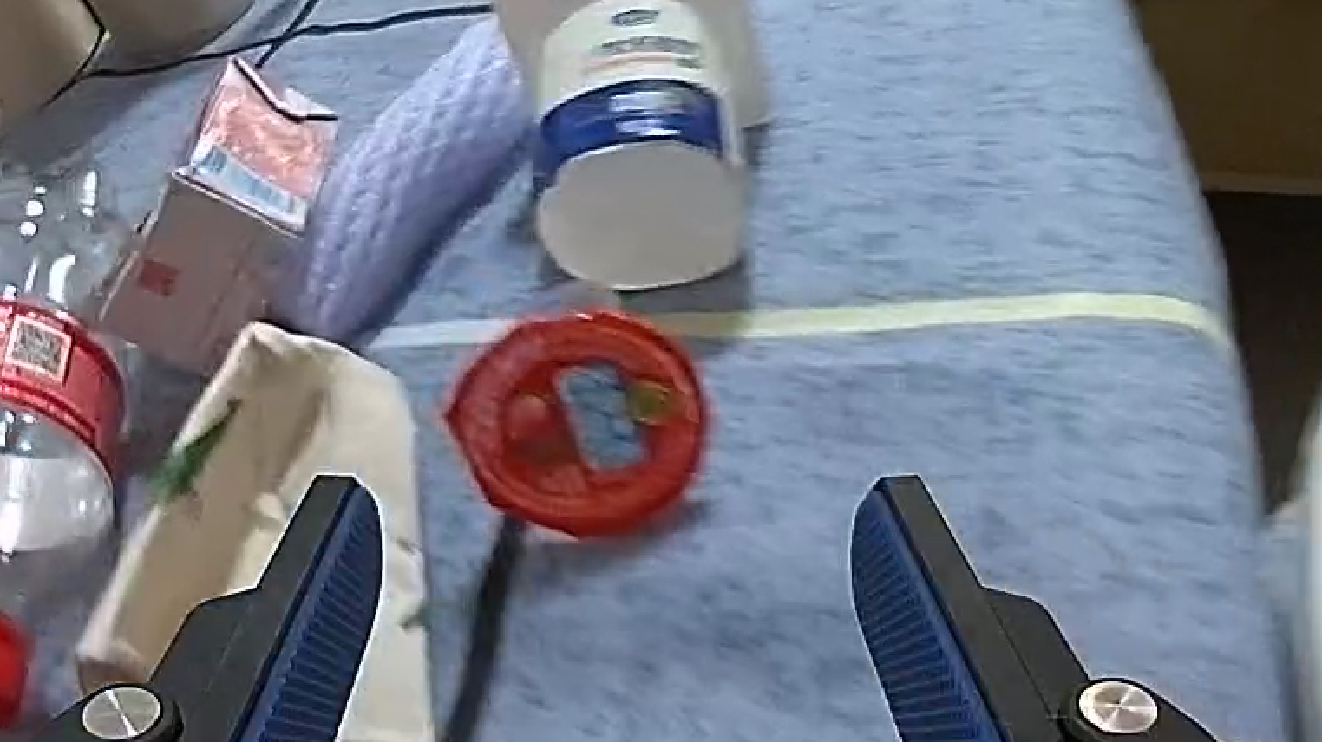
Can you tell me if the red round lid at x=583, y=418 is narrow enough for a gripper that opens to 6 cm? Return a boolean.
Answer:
True
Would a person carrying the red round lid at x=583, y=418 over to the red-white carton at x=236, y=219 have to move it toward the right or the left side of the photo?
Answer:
left
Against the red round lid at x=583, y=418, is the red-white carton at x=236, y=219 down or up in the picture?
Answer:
up
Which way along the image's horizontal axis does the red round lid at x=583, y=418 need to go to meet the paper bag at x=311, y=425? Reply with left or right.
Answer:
left
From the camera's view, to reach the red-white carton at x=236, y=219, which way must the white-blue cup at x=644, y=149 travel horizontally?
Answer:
left
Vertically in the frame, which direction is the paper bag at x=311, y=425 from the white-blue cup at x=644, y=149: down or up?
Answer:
down
